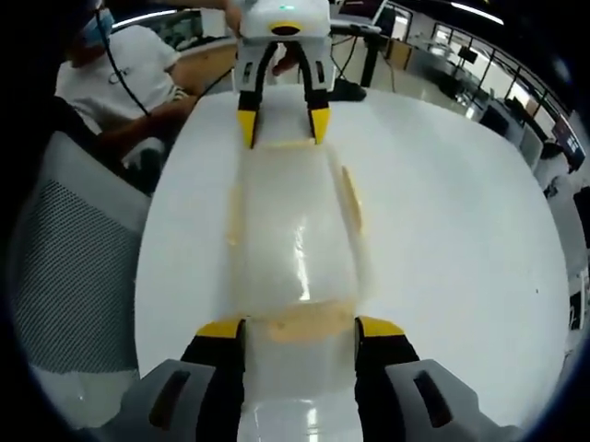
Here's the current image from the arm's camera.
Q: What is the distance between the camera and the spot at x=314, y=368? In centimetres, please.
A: 11.9 cm.
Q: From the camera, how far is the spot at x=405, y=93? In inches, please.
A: 82.4 in.
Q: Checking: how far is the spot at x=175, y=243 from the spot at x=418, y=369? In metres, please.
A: 0.201 m.
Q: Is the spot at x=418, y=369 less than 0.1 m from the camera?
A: Yes.
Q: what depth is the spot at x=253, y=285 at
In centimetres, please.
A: 14.8 cm.
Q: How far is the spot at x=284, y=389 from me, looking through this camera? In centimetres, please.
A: 11.1 cm.
